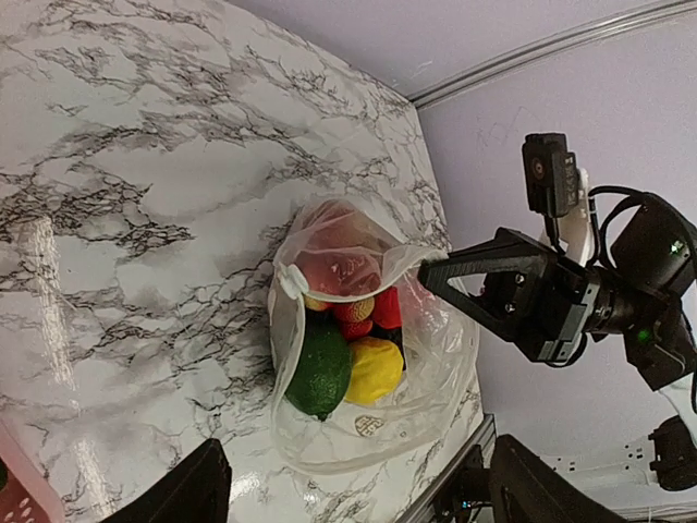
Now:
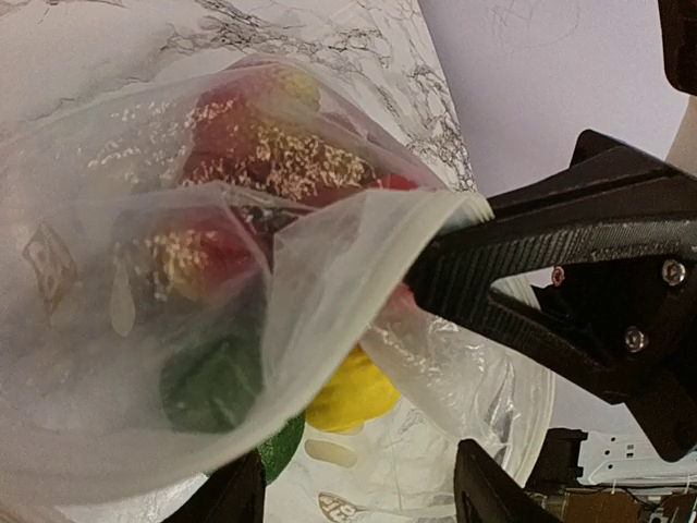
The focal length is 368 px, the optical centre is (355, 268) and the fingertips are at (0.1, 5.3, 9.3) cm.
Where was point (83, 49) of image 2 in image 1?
[227, 175]
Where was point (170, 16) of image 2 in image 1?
[269, 156]
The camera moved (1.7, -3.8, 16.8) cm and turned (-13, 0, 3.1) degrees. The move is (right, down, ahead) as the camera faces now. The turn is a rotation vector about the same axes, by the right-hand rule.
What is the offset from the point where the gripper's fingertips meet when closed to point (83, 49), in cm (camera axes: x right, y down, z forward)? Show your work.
In image 1: (227, 175)
Lens distortion: too large to triangulate
Depth ~ 13.5 cm
Right of the camera ~ -14.6 cm
Down from the camera ~ -11.7 cm
Offset = (right, down, depth) - fingertips = (-14.6, -11.7, 13.5) - (0.1, 5.3, 9.3) = (-14.7, -17.0, 4.2) cm
Between the fingers? no
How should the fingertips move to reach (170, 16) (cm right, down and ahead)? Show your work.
In image 1: (269, 156)
Lens distortion: too large to triangulate
Depth ~ 17.6 cm
Right of the camera ~ -11.8 cm
Down from the camera ~ -16.1 cm
Offset = (right, down, depth) - fingertips = (-11.8, -16.1, 17.6) - (0.1, 5.3, 9.3) = (-11.9, -21.4, 8.3) cm
Between the fingers? no
